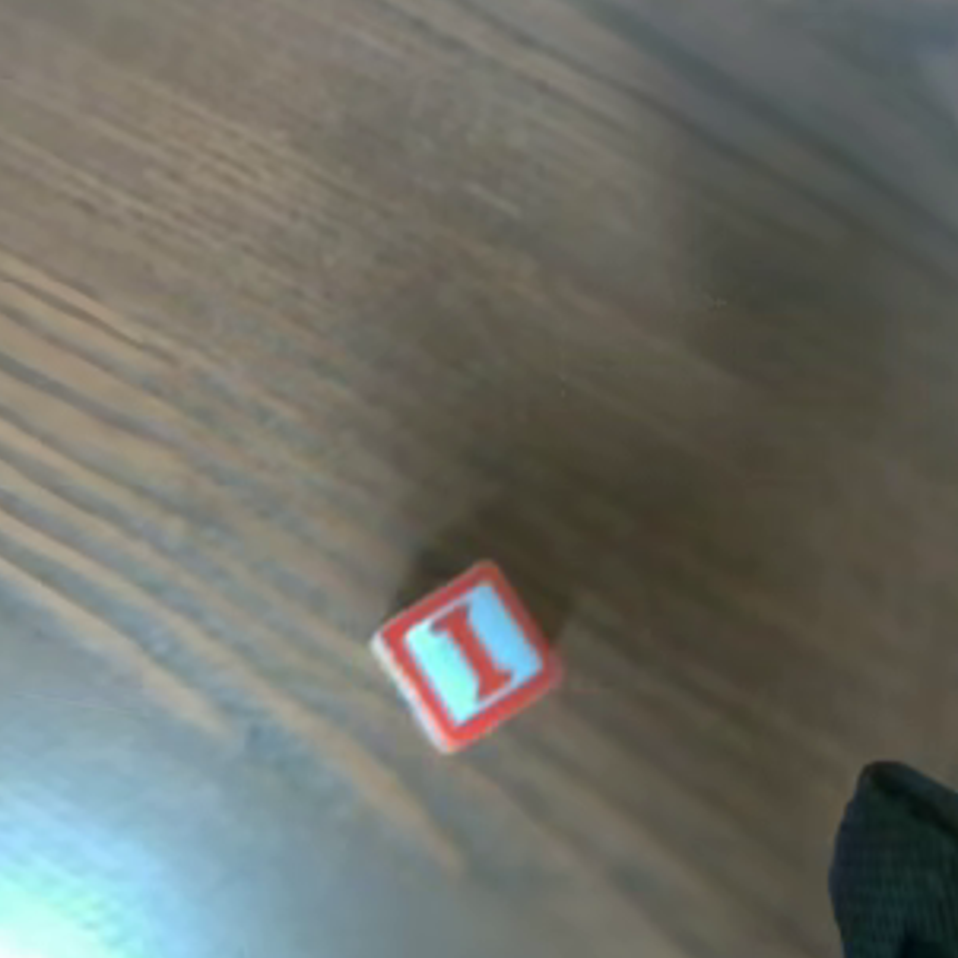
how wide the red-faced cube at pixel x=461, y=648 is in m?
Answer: 0.031 metres
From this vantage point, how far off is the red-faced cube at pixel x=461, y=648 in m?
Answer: 0.219 metres
